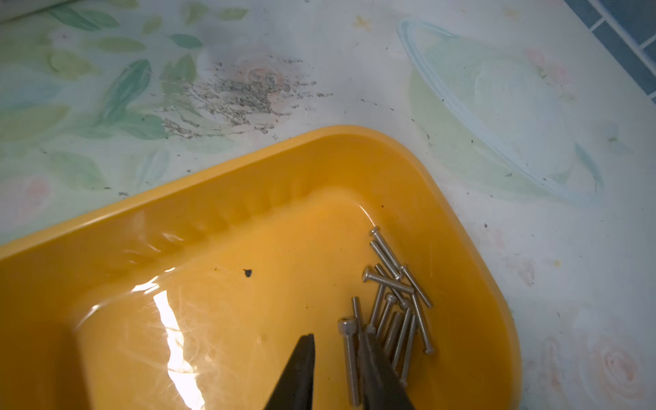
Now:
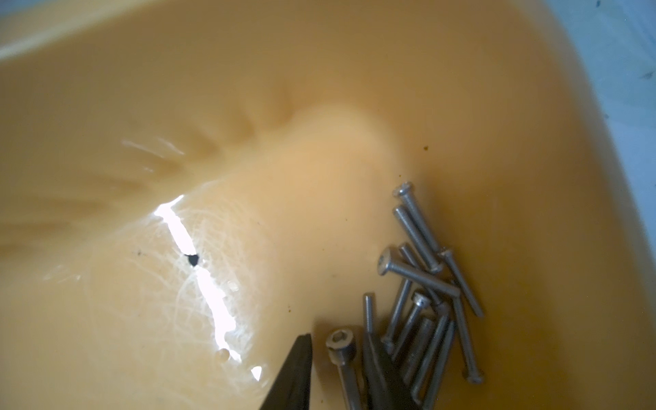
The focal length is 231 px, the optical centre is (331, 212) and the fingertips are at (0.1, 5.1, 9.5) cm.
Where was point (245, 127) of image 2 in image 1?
[285, 197]
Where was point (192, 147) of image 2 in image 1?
[258, 206]
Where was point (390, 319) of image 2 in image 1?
[372, 311]
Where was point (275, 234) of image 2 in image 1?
[299, 258]
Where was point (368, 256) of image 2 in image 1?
[355, 271]
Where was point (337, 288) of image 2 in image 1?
[337, 292]
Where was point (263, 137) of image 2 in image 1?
[294, 202]
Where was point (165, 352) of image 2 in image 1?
[224, 336]
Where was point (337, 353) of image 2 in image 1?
[343, 328]
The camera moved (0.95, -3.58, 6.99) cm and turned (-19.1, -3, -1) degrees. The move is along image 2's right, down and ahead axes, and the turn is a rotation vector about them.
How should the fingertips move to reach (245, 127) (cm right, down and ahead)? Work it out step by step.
Same point in image 1: (285, 197)
Lens distortion: small
Without the rotation = (285, 197) rotated by (19.1, 3, 1) degrees = (295, 115)
Shift in x = 295 - 245 = 50 px
Pixels from centre = 295 - 331 = -36 px
Depth = (focal length · move right - pixels from centre · move ahead) / shift = (231 · 0.95 - (-36) · 6.99) / 50 = (219.45 - (-251.64)) / 50 = 471.09 / 50 = 9.4 cm
Right of the camera ≈ -3.5 cm
Down from the camera ≈ -3.2 cm
Offset = (right, down, depth) - fingertips = (-3.5, -3.2, 9.4) - (0.1, 5.1, 9.5) = (-3.6, -8.3, -0.1) cm
Between the fingers? no
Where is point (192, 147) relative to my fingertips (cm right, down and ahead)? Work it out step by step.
Same point in image 1: (258, 206)
Lens distortion: small
Without the rotation = (258, 206) rotated by (19.1, 3, 1) degrees = (268, 125)
Shift in x = 268 - 192 = 76 px
Pixels from centre = 268 - 331 = -63 px
Depth = (focal length · move right - pixels from centre · move ahead) / shift = (231 · 0.95 - (-63) · 6.99) / 76 = (219.45 - (-440.37)) / 76 = 659.82 / 76 = 8.7 cm
Right of the camera = (x - centre x) · depth / focal length = (192 - 331) · 8.7 / 231 = -5.2 cm
Down from the camera = (y - centre y) · depth / focal length = (147 - 212) · 8.7 / 231 = -2.4 cm
Offset = (right, down, depth) - fingertips = (-5.2, -2.4, 8.7) - (0.1, 5.1, 9.5) = (-5.3, -7.5, -0.8) cm
Between the fingers? no
